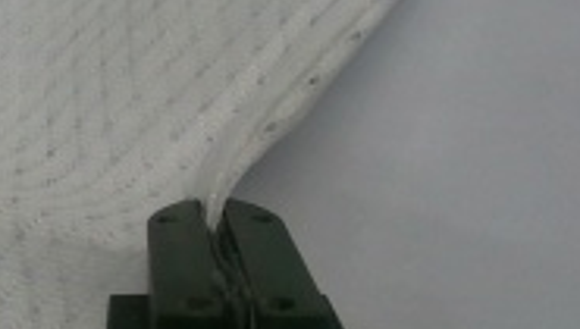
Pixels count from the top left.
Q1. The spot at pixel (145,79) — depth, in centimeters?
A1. About 14.0 centimeters from the camera.

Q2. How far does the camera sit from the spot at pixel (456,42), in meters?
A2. About 0.157 meters.

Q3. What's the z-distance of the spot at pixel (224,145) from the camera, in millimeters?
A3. Depth: 123 millimeters.

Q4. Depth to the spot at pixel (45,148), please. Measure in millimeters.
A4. It's roughly 134 millimeters from the lens.

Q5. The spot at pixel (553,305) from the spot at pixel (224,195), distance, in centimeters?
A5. Estimated: 6.7 centimeters.

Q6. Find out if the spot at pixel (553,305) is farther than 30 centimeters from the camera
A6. nope

